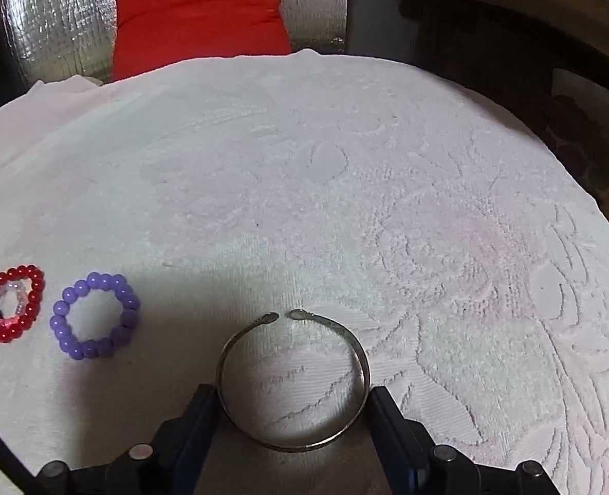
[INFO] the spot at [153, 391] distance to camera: 11.4 centimetres
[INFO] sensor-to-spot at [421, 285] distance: 15.9 centimetres
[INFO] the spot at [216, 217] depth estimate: 18.6 centimetres
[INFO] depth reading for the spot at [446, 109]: 34.2 centimetres
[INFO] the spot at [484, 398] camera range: 11.6 centimetres
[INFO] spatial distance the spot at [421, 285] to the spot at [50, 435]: 20.6 centimetres
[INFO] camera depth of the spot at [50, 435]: 9.4 centimetres
